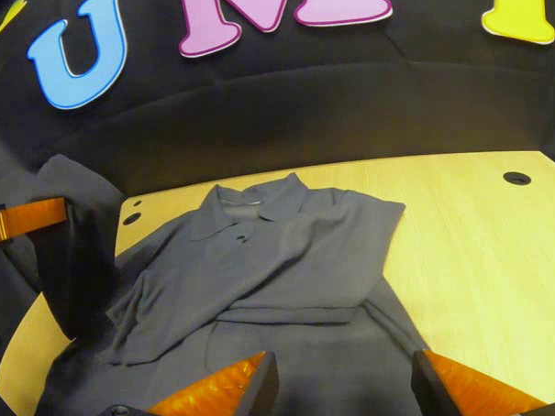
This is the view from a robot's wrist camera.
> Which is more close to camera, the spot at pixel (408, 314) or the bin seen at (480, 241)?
I can't find the bin in this picture.
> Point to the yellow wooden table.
(553, 262)
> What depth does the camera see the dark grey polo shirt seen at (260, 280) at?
approximately 31 centimeters
